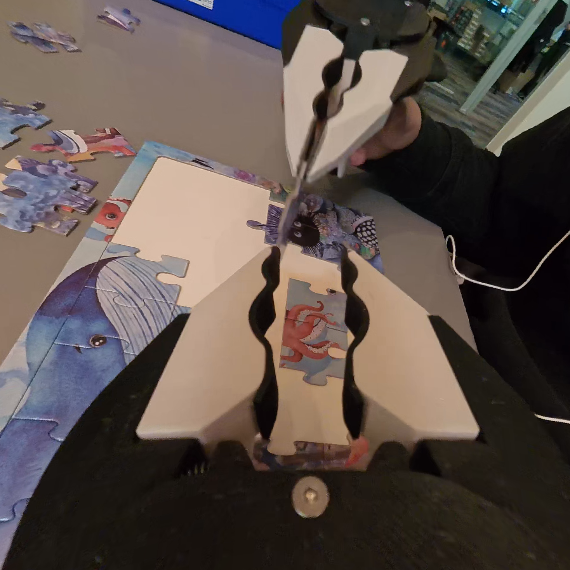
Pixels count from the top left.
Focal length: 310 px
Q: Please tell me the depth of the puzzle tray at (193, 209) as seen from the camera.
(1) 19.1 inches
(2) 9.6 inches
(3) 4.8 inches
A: (2)
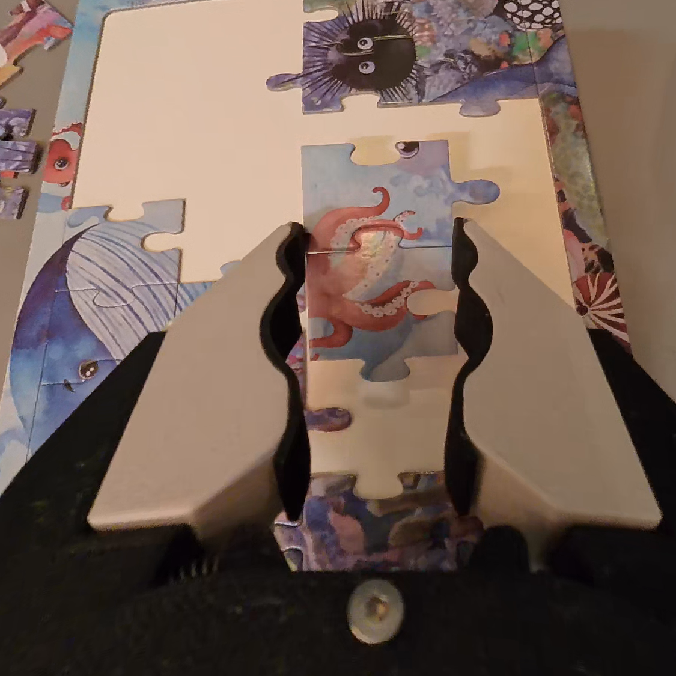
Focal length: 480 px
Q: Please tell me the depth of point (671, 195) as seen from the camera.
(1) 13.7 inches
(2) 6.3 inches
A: (2)
